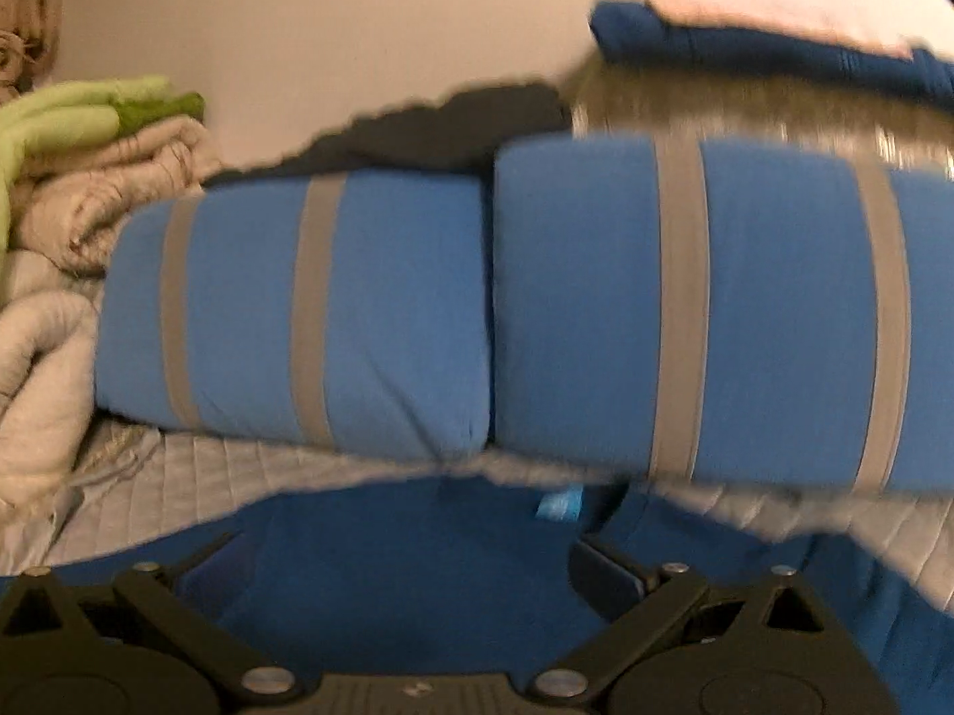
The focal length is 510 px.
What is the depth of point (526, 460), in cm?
49.8
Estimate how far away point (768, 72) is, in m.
0.31
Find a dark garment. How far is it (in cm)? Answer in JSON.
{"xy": [459, 134], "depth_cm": 47.1}
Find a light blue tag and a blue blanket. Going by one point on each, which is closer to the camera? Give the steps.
Light blue tag: at (564, 503), depth ≈ 40.6 cm
Blue blanket: at (422, 577), depth ≈ 36.6 cm
Comparison: 36.6 < 40.6
Answer: blue blanket
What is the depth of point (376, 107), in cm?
70.9
